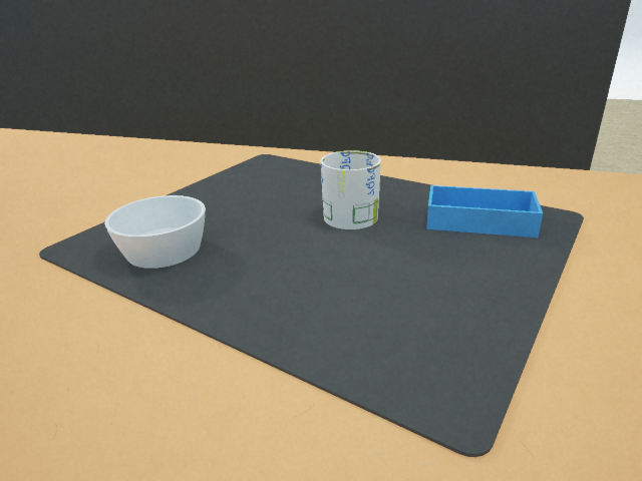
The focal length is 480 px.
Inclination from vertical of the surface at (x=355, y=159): 1°
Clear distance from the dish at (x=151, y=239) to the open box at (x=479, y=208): 178 mm
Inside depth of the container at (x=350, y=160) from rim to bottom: 45 mm
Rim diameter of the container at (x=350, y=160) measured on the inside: 47 mm
